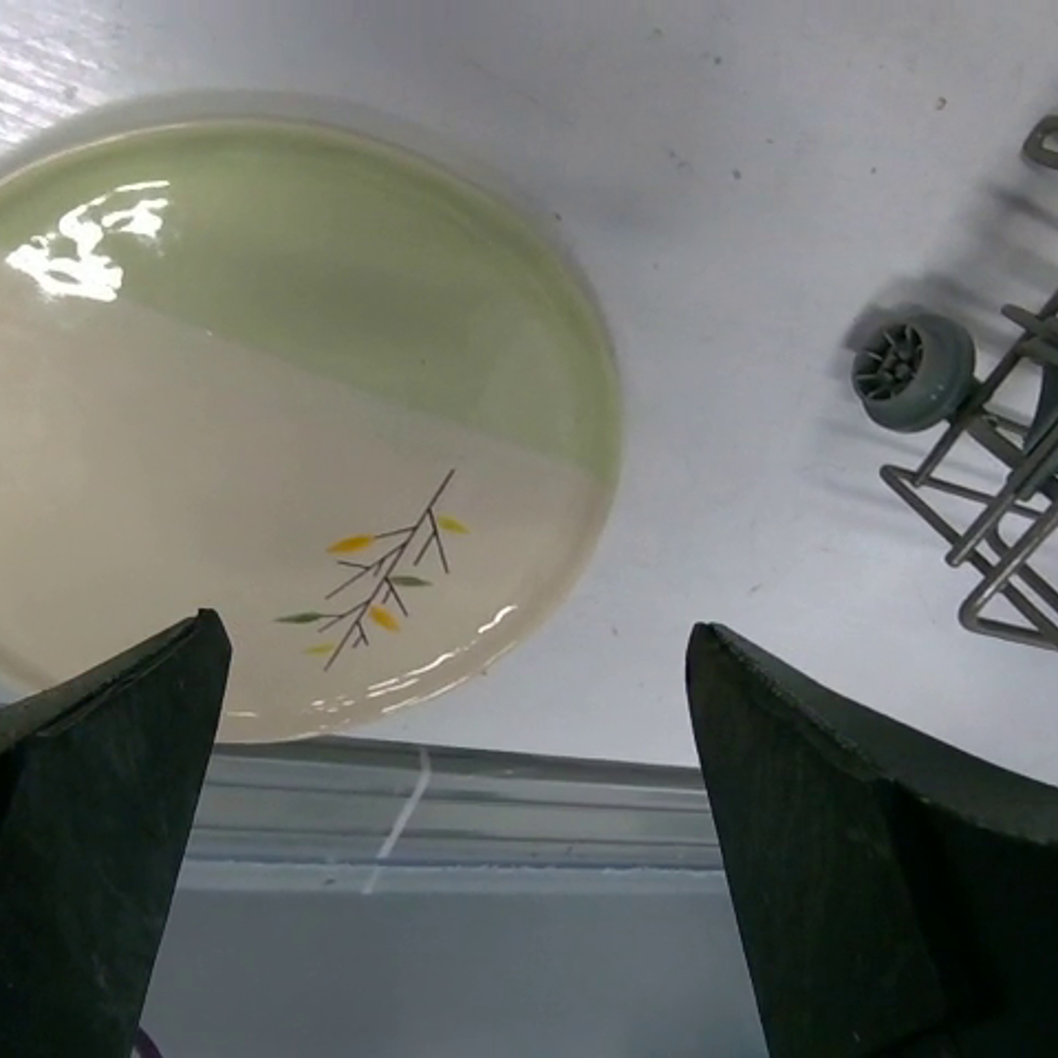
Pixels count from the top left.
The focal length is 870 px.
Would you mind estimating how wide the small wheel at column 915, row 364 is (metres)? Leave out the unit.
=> 0.034
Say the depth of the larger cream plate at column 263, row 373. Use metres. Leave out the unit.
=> 0.230
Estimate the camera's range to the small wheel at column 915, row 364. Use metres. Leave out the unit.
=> 0.250
